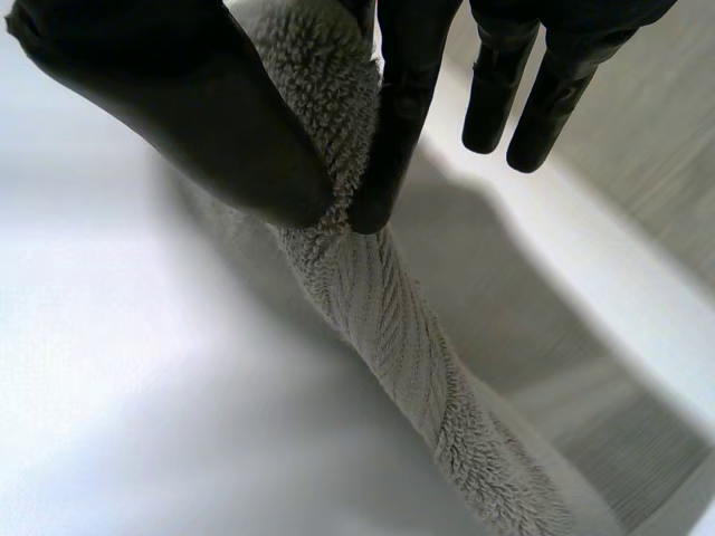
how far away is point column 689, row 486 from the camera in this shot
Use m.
I'd estimate 0.289 m.

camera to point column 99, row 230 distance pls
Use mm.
The camera is 233 mm from point column 99, row 230.

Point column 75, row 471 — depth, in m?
It's about 0.162 m away.

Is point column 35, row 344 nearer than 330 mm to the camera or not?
Yes.

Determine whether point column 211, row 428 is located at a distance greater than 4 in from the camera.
Yes.

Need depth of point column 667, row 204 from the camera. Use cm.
The camera is 59.2 cm from point column 667, row 204.

